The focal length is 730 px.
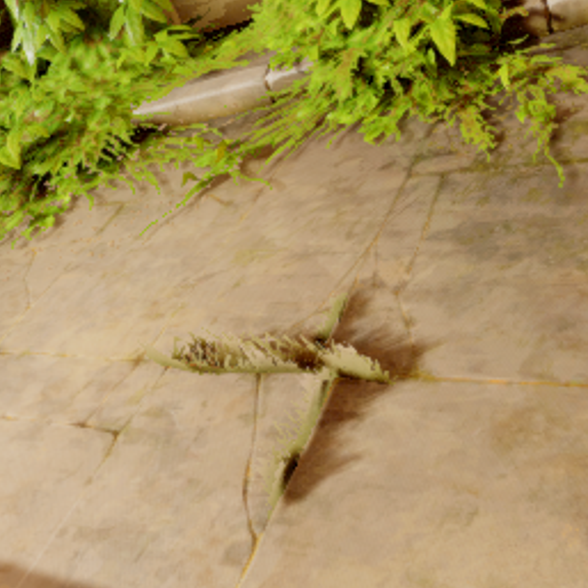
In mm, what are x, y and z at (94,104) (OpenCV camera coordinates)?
(-1212, -1183, 4506)

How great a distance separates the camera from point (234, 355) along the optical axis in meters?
2.38

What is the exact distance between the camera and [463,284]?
2287 mm

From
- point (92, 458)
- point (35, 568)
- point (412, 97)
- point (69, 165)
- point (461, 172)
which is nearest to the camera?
point (35, 568)

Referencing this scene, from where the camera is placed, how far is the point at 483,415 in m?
1.89

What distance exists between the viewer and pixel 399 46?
348 centimetres

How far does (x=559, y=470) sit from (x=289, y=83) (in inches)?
109

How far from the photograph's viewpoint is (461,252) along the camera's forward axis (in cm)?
241

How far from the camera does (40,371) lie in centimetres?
287

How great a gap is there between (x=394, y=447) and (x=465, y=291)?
589mm

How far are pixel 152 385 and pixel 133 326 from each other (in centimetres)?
40

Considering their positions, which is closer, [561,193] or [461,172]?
[561,193]

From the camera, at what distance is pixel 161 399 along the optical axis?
2.46 m

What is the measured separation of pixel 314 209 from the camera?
2.99 m

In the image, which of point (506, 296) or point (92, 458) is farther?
point (92, 458)

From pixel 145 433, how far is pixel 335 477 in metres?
0.71

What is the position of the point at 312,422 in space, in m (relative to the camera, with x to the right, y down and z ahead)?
(0.06, 0.35, 2.09)

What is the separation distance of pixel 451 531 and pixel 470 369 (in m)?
0.49

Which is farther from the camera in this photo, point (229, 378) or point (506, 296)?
point (229, 378)

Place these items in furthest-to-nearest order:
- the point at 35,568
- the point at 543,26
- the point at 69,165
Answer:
the point at 69,165, the point at 543,26, the point at 35,568

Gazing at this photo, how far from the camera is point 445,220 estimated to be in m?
2.58

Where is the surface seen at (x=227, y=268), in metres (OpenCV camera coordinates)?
(-0.25, -0.11, 2.90)

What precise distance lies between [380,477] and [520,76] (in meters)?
2.07
